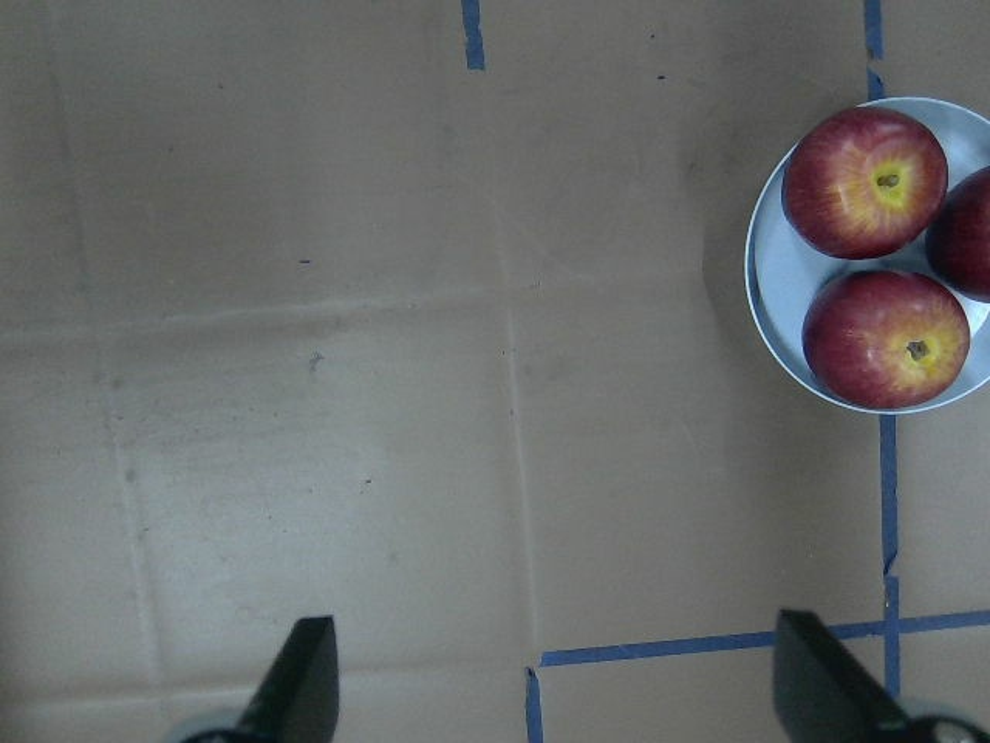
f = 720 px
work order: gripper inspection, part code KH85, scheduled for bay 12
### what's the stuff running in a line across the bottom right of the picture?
blue tape

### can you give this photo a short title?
fruit in a dish on a taped surface

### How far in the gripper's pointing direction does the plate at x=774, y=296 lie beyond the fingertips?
28.1 cm

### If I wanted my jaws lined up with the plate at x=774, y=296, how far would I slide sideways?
right 15.4 cm

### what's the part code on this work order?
the part code is KH85.

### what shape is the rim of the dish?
round

